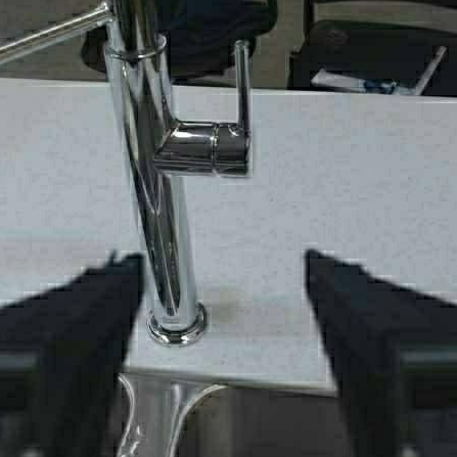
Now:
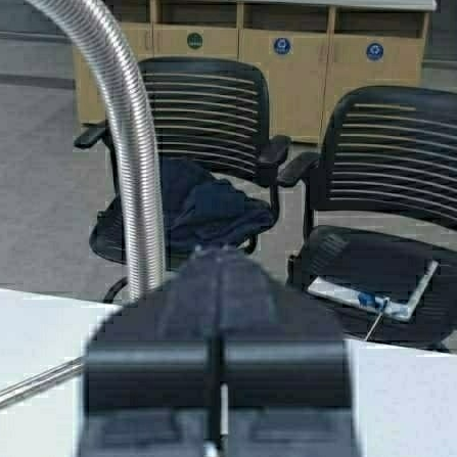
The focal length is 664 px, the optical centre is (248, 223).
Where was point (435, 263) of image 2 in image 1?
[443, 48]
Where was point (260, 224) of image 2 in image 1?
[258, 25]
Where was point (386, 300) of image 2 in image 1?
[393, 85]
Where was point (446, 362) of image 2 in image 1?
[454, 105]
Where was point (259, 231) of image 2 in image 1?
[258, 34]
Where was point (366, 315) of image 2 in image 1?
hidden
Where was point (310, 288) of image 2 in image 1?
[313, 80]
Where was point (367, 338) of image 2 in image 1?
hidden
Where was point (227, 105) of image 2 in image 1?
out of view
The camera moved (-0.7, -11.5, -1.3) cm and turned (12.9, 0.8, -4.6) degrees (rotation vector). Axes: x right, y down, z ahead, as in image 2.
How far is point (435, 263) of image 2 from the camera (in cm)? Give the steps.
In image 1: (443, 48)
Lens distortion: small
Corrected for the turn = (443, 48) rotated by (-12.9, -0.8, 4.6) degrees = (434, 217)
Disparity in y = 217 - 263 = -46 px
Pixels from centre = 217 - 223 = -6 px
Depth = (focal length * move down - pixels from centre * move ahead) / disparity = (664 * (-11.5) - (-6) * (-1.3)) / (-46) = (-7636 - 7.8) / (-46) = -7643.8 / (-46) = 166.2 cm
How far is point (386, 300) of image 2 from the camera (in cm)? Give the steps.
In image 1: (393, 85)
Lens distortion: small
Corrected for the turn = (393, 85) rotated by (-12.9, -0.8, 4.6) degrees = (385, 248)
Disparity in y = 248 - 300 = -52 px
Pixels from centre = 248 - 223 = 25 px
Depth = (focal length * move down - pixels from centre * move ahead) / disparity = (664 * (-11.5) - 25 * (-1.3)) / (-52) = (-7636 - (-32.5)) / (-52) = -7603.5 / (-52) = 146.2 cm
